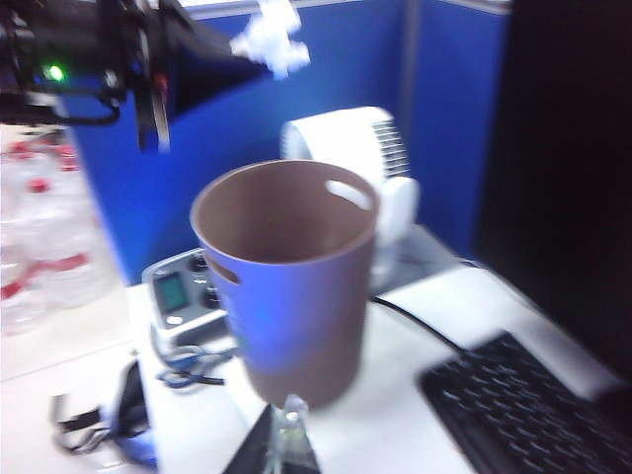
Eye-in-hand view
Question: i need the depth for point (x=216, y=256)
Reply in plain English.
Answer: The depth is 16.9 inches.

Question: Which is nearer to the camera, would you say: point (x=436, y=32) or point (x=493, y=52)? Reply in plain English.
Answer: Point (x=493, y=52) is nearer the lens.

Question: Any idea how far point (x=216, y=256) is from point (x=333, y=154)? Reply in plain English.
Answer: 12.0 inches or so.

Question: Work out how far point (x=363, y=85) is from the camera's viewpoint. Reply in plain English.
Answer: It's roughly 33.3 inches from the lens.

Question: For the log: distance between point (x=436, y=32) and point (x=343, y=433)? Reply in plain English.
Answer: Roughly 25.4 inches in a straight line.

